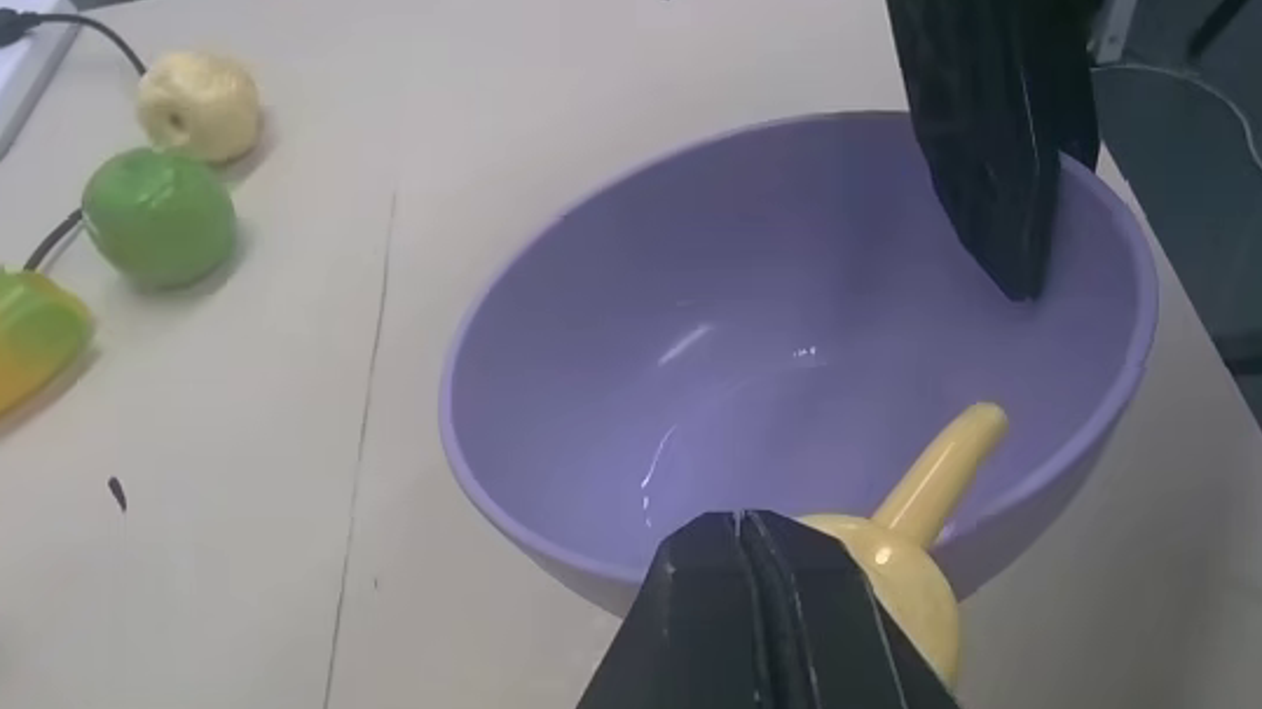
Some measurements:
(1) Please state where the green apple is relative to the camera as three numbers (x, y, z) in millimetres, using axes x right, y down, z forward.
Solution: (-255, -134, 455)
